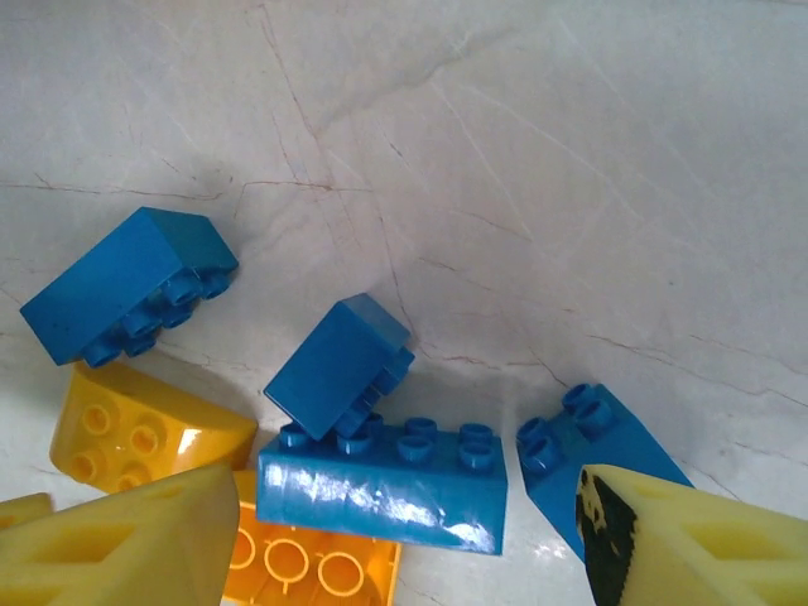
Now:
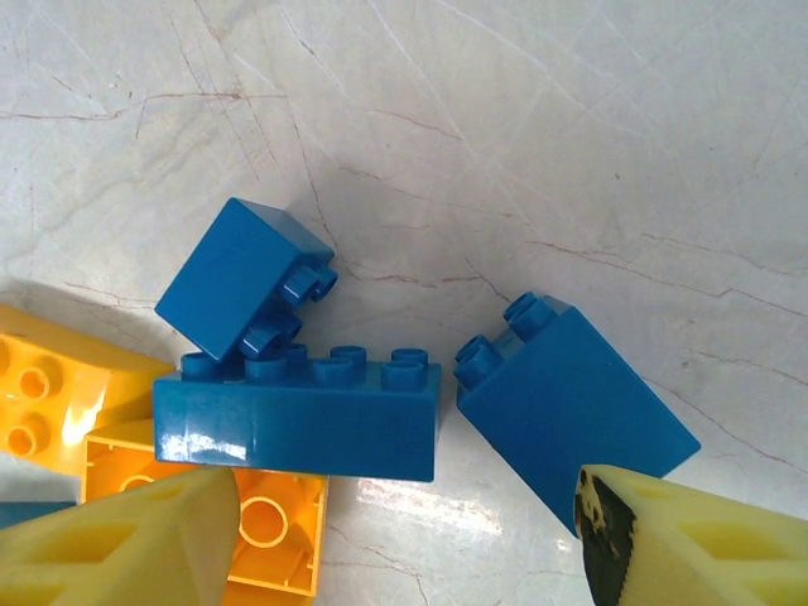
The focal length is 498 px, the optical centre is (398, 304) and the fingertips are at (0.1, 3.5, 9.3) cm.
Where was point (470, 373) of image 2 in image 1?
[538, 465]
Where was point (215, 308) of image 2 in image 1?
[317, 395]
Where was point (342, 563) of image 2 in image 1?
out of view
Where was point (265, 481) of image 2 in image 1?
[346, 540]
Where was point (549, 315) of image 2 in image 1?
[611, 419]
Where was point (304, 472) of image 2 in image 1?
[386, 539]
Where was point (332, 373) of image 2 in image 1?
[415, 456]
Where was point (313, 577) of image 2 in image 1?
out of view
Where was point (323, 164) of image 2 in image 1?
[404, 254]
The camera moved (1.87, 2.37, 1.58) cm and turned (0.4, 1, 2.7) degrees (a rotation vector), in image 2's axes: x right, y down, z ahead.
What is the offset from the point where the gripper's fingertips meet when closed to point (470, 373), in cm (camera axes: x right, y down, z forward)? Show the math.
Match in image 1: (538, 465)
Lens distortion: small
With the camera's turn undone = (538, 465) rotated by (-0.4, -1, -2.7) degrees = (536, 461)
Shift in y = 461 - 373 = 88 px
Pixels from centre = 461 - 304 = 157 px
Depth = (focal length * move down - pixels from centre * move ahead) / shift = (498 * 2.37 - 157 * 1.58) / 88 = (1180.26 - 248.06) / 88 = 932.2 / 88 = 10.6 cm
Right of the camera = (x - centre x) * depth / focal length = (470 - 398) * 10.6 / 498 = 1.5 cm
Down from the camera = (y - centre y) * depth / focal length = (373 - 304) * 10.6 / 498 = 1.5 cm
Offset = (right, down, depth) - fingertips = (1.5, 1.5, 10.6) - (0.1, 3.5, 9.3) = (1.4, -2.0, 1.3) cm
Between the fingers? no
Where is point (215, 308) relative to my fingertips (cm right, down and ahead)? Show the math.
Match in image 1: (317, 395)
Lens distortion: small
With the camera's turn undone = (317, 395) rotated by (-0.4, -1, -2.7) degrees = (312, 403)
Shift in x = 312 - 215 = 97 px
Pixels from centre = 312 - 398 = -86 px
Depth = (focal length * move right - pixels from centre * move ahead) / shift = (498 * 1.87 - (-86) * 1.58) / 97 = (931.26 - (-135.88)) / 97 = 1067.14 / 97 = 11.0 cm
Right of the camera = (x - centre x) * depth / focal length = (215 - 398) * 11.0 / 498 = -4.0 cm
Down from the camera = (y - centre y) * depth / focal length = (308 - 304) * 11.0 / 498 = 0.1 cm
Offset = (right, down, depth) - fingertips = (-4.0, 0.1, 11.0) - (0.1, 3.5, 9.3) = (-4.1, -3.4, 1.7) cm
Between the fingers? no
